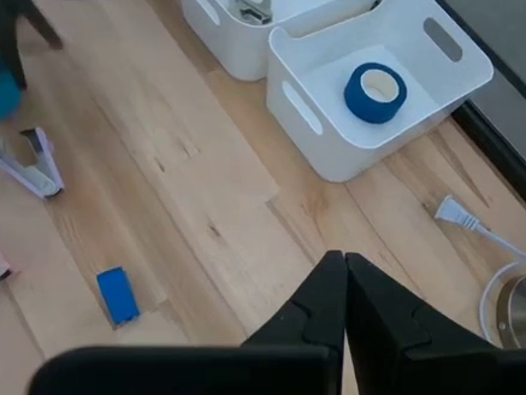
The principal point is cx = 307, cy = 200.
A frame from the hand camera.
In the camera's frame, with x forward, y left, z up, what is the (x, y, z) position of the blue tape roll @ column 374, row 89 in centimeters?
(40.8, -6.9, 11.4)
